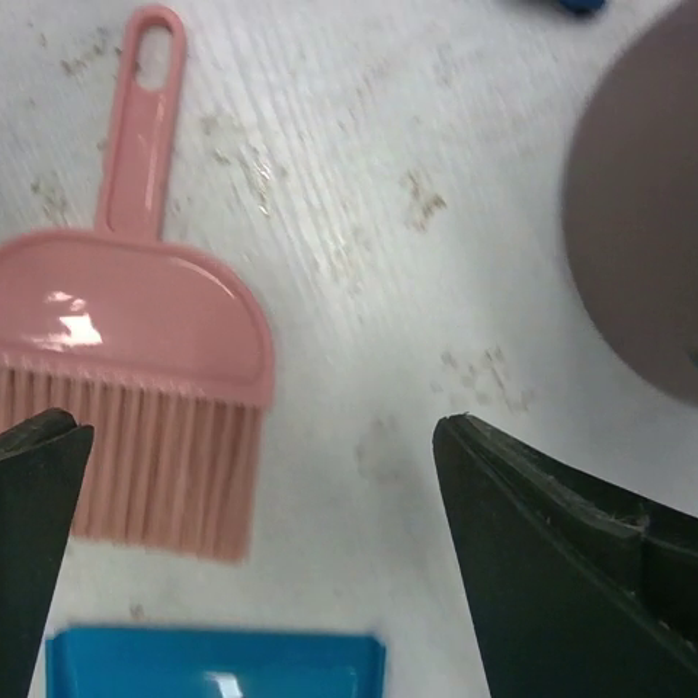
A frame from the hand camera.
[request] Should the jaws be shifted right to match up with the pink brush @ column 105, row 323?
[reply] No.
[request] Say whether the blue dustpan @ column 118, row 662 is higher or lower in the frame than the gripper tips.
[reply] Lower.
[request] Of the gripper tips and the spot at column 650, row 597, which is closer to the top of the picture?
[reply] The gripper tips.
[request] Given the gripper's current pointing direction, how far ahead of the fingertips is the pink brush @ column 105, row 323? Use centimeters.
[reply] 7.5 centimeters.
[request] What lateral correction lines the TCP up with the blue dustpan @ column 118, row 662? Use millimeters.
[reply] Left 56 millimeters.
